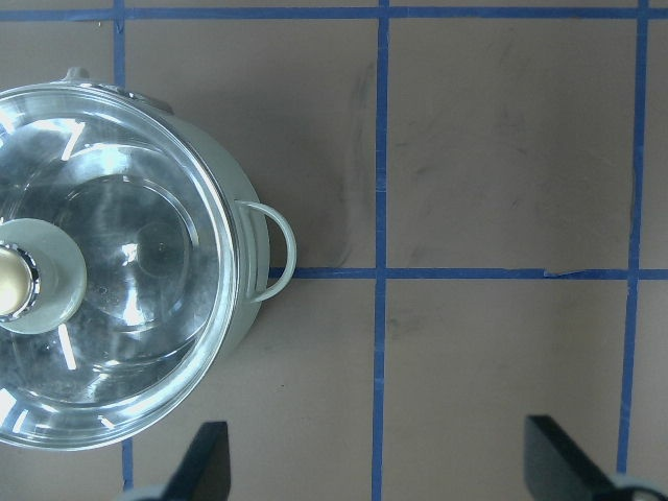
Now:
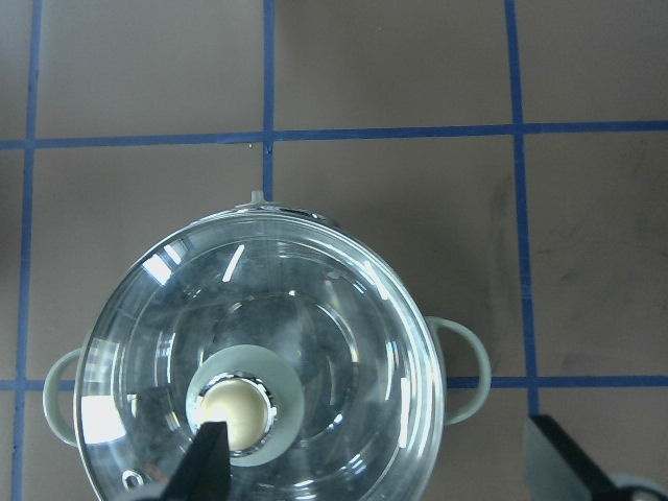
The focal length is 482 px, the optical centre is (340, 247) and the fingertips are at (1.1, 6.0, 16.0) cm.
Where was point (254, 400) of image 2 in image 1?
[20, 270]
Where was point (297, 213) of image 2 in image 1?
[105, 90]
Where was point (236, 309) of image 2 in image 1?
[77, 189]
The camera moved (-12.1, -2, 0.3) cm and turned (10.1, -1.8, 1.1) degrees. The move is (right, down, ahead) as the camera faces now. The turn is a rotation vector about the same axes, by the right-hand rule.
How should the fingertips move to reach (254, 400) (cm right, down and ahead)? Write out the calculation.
In image 1: (20, 270)
Lens distortion: small
Corrected for the turn = (20, 270) rotated by (-10.1, 1.8, -1.1) degrees = (35, 362)
Parallax in x = 35 - 254 = -219 px
Pixels from centre = 35 - 340 = -305 px
Depth = (focal length * move right - pixels from centre * move ahead) / parallax = (482 * (-12.1) - (-305) * 0.3) / (-219) = (-5832.2 - (-91.5)) / (-219) = -5740.7 / (-219) = 26.2 cm
Right of the camera = (x - centre x) * depth / focal length = (254 - 340) * 26.2 / 482 = -4.7 cm
Down from the camera = (y - centre y) * depth / focal length = (400 - 247) * 26.2 / 482 = 8.3 cm
Offset = (right, down, depth) - fingertips = (-4.7, 8.3, 26.2) - (1.1, 6.0, 16.0) = (-5.8, 2.3, 10.2) cm
If I closed now, would that point be between the fingertips? no
